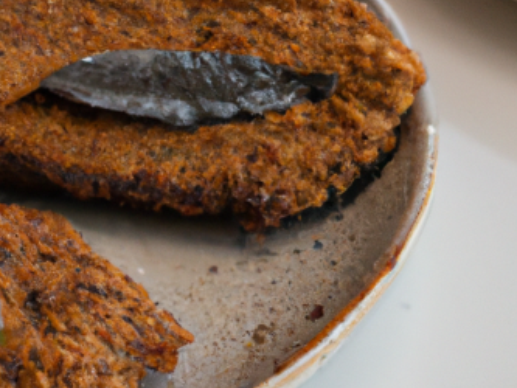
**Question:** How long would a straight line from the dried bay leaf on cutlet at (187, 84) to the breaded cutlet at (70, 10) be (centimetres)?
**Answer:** 3.9 cm.

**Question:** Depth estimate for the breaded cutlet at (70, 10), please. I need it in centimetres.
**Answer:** 33.3 cm.

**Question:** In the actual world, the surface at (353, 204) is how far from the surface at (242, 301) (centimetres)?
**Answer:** 3.7 cm.

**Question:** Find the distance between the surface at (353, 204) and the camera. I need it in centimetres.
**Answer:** 31.4 cm.

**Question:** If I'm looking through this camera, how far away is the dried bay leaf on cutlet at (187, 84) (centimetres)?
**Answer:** 31.6 cm.

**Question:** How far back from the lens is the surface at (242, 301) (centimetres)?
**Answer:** 29.9 cm.

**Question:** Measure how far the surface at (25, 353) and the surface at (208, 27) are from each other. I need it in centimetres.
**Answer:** 10.0 cm.

